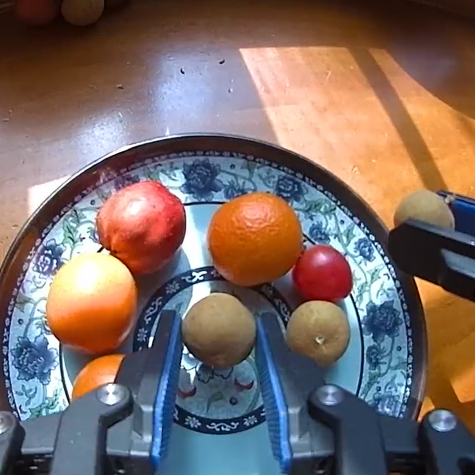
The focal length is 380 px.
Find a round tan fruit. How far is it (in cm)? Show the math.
Position in the image: (218, 326)
Endpoints: (193, 305), (245, 357)
Size in pixels = sqrt((245 - 193)^2 + (357 - 305)^2) = 74 px
Physical size: about 2.3 cm
Depth = focal length * physical size / size in pixels = 380 * 2.3 / 74 = 11.8 cm
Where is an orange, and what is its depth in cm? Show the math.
Position in the image: (255, 240)
Endpoints: (210, 251), (300, 226)
Size in pixels = sqrt((300 - 210)^2 + (251 - 226)^2) = 93 px
Physical size: about 3.5 cm
Depth = focal length * physical size / size in pixels = 380 * 3.5 / 93 = 14.3 cm
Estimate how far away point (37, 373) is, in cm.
12.1
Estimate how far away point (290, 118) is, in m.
0.202
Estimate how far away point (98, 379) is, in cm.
10.4
